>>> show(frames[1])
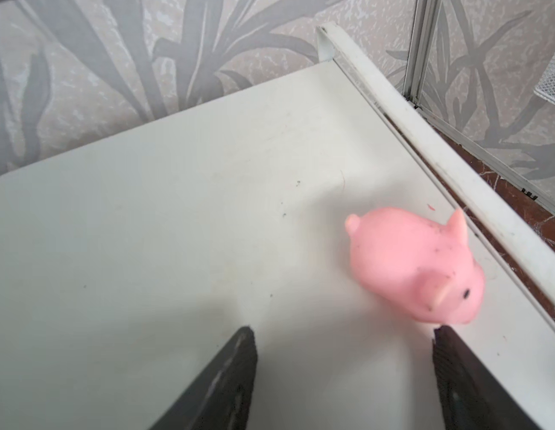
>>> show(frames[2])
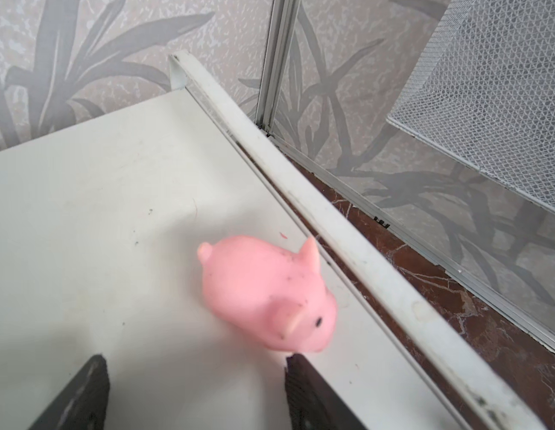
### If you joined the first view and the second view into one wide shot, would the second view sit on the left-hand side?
No

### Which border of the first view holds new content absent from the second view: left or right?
Left

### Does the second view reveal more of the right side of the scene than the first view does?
Yes

